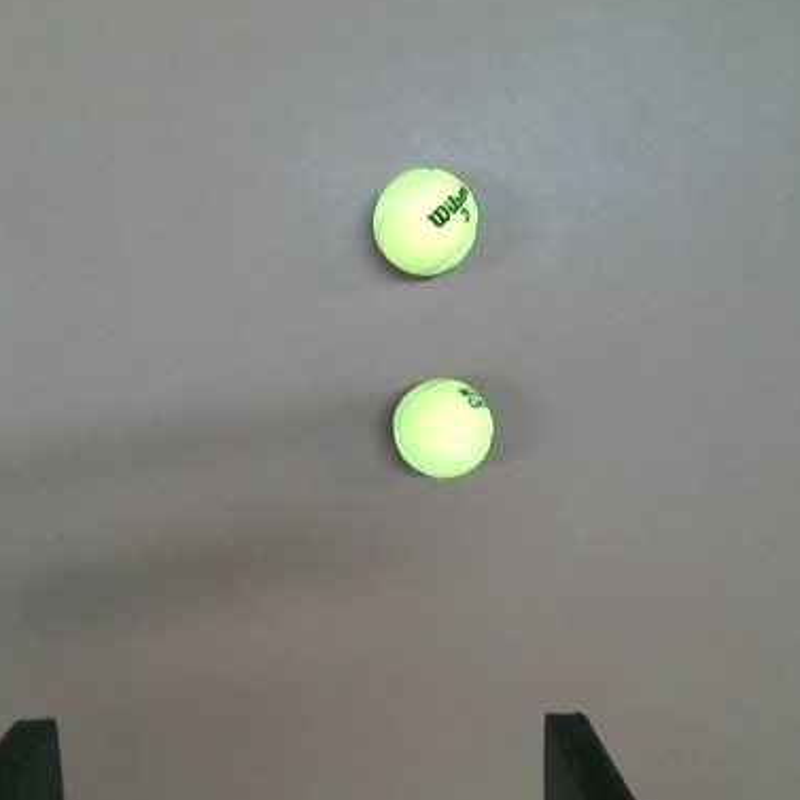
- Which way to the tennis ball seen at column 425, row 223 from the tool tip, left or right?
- Hmm, right.
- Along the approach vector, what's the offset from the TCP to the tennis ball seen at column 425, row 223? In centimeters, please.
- The tennis ball seen at column 425, row 223 is 36.6 cm ahead.
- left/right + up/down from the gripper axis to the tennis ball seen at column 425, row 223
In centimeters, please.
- Shift 5.6 cm right and 14.7 cm up.
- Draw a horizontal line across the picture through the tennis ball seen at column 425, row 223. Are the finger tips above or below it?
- The finger tips appear below the tennis ball seen at column 425, row 223 in the picture.
